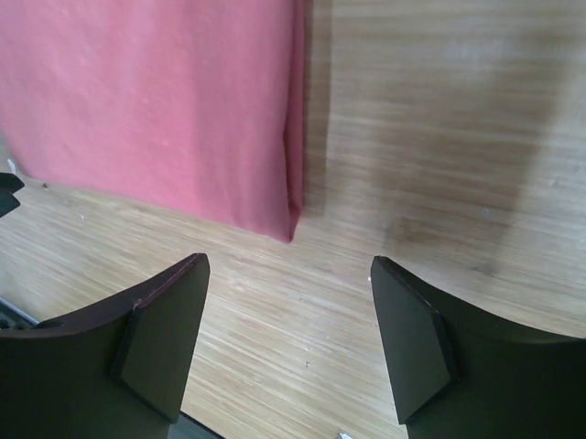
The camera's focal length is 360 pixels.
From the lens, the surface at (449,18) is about 11 centimetres away.
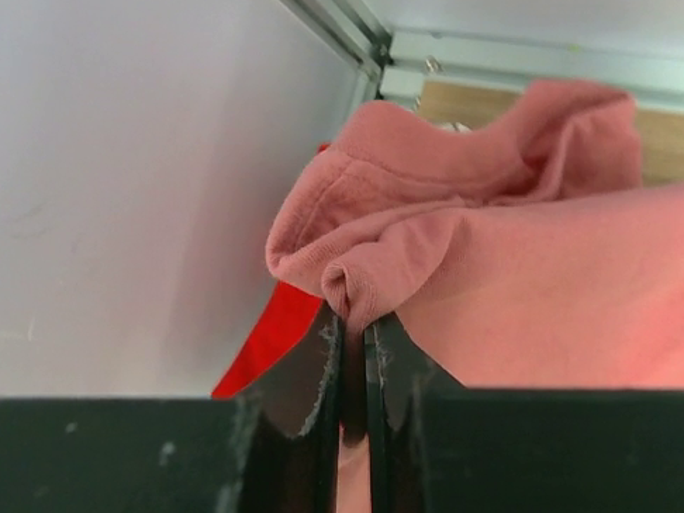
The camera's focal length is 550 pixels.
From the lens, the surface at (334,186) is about 17 centimetres away.
